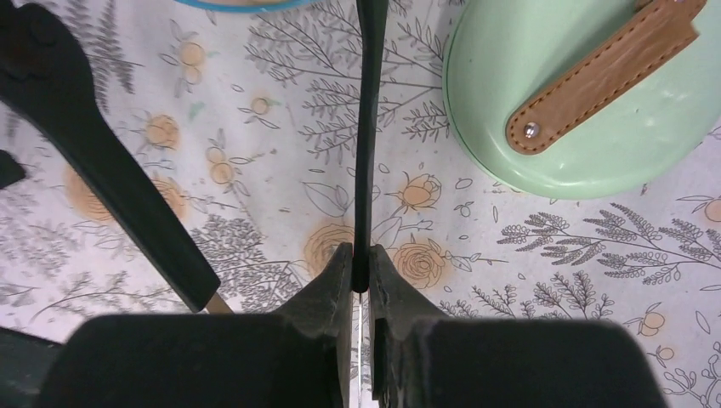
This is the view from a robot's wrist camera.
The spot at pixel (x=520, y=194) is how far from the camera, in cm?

That's 17.7 centimeters.

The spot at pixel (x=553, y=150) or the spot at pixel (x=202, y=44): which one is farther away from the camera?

The more distant is the spot at pixel (x=202, y=44).

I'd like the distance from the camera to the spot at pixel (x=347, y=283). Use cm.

Estimated at 10.1 centimeters.

